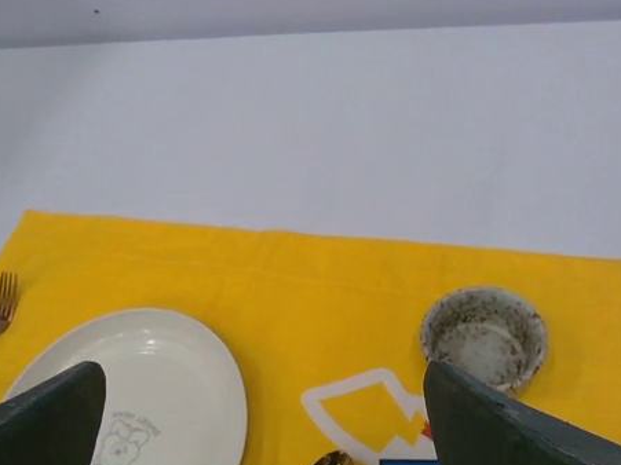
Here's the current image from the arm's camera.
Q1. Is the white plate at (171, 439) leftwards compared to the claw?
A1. yes

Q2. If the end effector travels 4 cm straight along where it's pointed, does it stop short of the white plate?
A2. yes

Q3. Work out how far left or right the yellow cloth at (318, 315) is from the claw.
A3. Measured sideways from the fingers, the position of the yellow cloth is 3.6 cm to the right.

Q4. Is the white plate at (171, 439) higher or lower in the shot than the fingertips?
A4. In the shot, the white plate at (171, 439) appears lower than the fingertips.

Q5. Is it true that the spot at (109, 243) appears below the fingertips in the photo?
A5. No.

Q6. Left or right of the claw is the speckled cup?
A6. To center on the speckled cup, the arm must translate right.

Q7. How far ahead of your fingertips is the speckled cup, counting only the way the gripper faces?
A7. In the pointing direction, the distance still to close between the jaws and the speckled cup is 13.4 cm.

